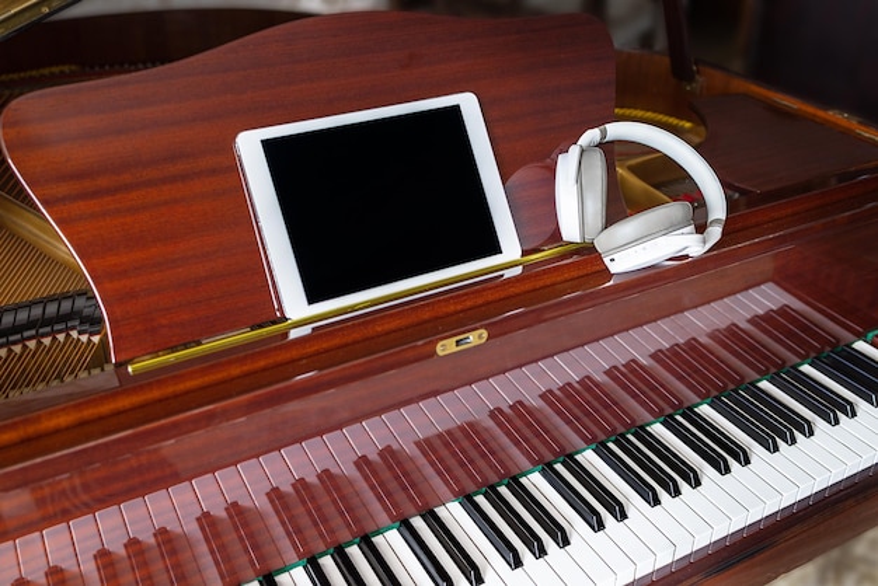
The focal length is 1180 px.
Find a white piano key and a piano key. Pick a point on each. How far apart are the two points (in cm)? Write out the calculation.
White piano key: at (676, 522), depth ≈ 110.4 cm
Piano key: at (650, 519), depth ≈ 110.3 cm
Difference across the image ≈ 2.5 cm
Depth difference = 110.4 - 110.3 = 0.1 cm
Total distance = √(difference across the image² + depth difference²) = √(2.5² + 0.1²) = 2.5 cm
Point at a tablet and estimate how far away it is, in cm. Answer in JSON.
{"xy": [376, 203], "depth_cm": 106.6}
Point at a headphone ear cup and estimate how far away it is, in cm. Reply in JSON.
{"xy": [581, 194], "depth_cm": 108.6}
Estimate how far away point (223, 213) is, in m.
1.017
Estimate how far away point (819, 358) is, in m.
1.300
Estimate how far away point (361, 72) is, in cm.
108.3
